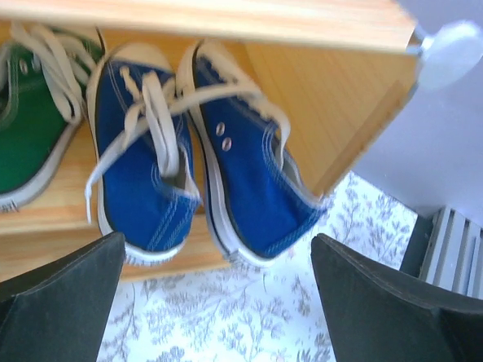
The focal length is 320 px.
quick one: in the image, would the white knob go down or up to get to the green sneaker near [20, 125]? down
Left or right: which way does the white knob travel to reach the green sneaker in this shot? left
